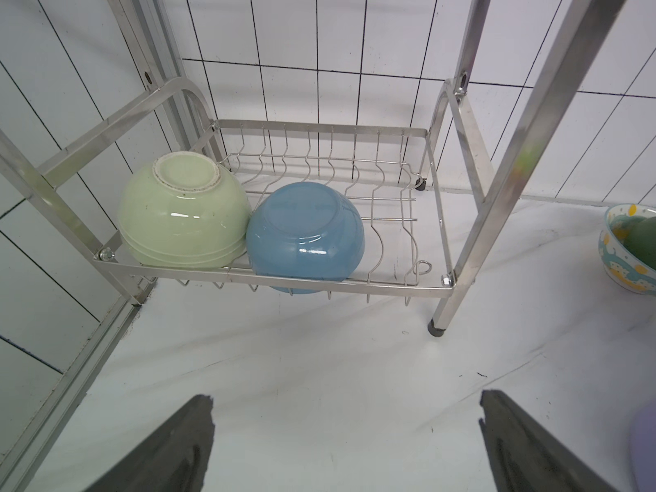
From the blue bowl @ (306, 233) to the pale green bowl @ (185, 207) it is 9.1 cm.
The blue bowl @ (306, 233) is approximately 9.7 cm in width.
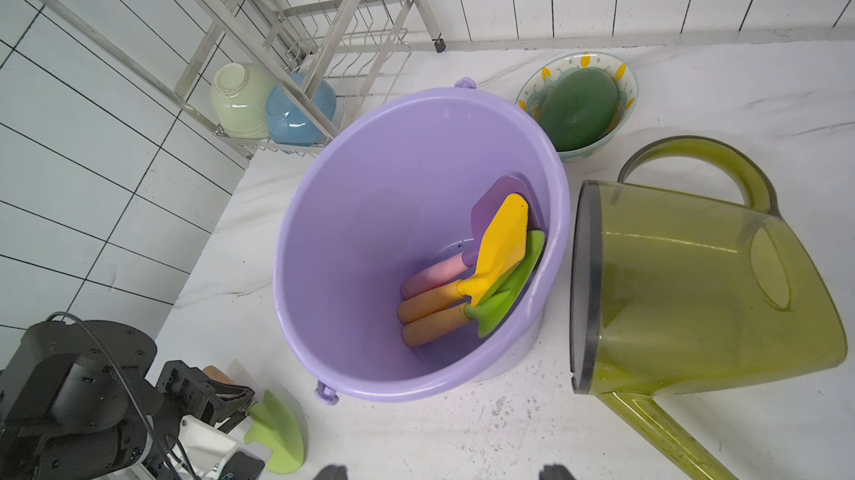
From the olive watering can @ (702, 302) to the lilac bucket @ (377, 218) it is 27.0 cm.
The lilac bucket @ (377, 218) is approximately 20.3 cm in width.
